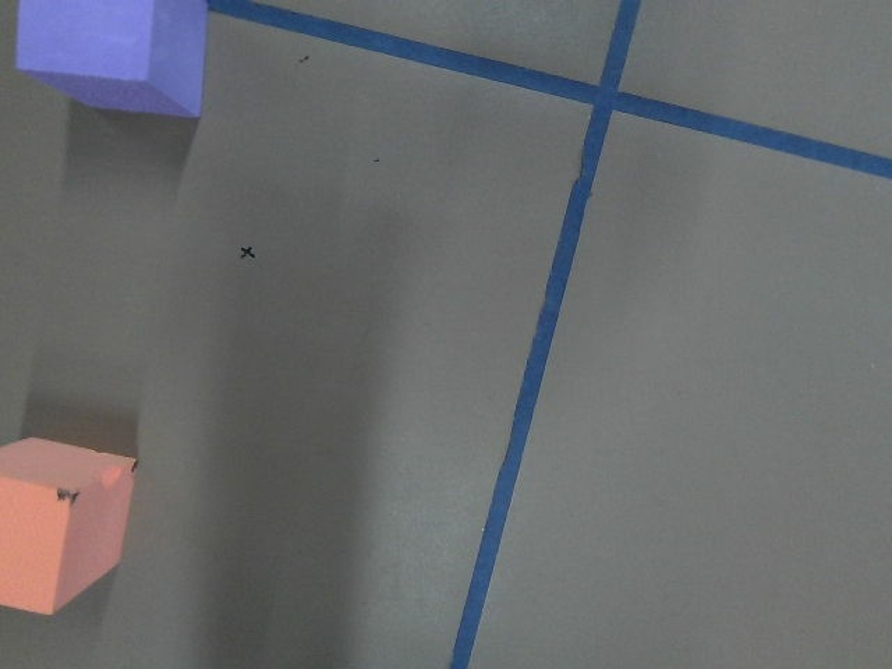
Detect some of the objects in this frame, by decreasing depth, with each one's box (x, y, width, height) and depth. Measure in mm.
pink cube: [0, 438, 135, 177]; 288 mm
purple cube: [17, 0, 191, 117]; 279 mm

